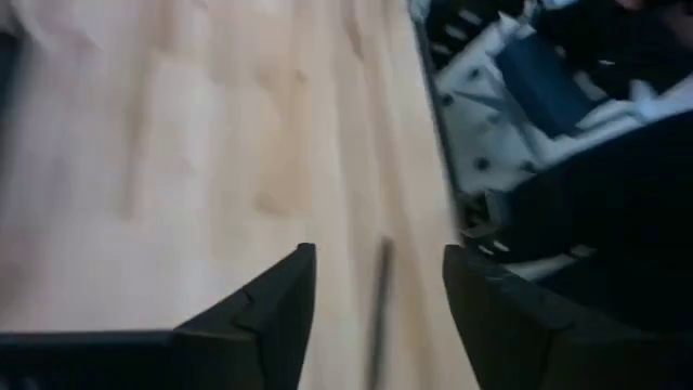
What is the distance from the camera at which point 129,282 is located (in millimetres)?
242

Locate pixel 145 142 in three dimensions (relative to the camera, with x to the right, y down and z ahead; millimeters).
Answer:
(-164, -45, 279)

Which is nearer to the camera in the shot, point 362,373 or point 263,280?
point 263,280

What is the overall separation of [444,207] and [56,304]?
356 mm

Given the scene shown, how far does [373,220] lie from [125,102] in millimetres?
241

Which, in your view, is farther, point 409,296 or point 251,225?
point 409,296

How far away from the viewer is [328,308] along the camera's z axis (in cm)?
30.1

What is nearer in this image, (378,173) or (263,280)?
(263,280)

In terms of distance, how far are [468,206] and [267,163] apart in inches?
9.01

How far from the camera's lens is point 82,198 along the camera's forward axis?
246 mm

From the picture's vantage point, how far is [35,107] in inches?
9.93

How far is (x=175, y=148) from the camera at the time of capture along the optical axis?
0.949 feet

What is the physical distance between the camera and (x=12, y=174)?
23.2 cm

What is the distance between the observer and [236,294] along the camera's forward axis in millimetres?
71

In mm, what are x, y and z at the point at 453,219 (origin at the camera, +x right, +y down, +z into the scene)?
(121, 25, 408)

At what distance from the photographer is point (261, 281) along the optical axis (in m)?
0.08

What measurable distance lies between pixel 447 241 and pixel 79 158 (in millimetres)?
346

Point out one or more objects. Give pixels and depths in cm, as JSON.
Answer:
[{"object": "pen", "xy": [378, 309], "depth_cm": 32.3}]
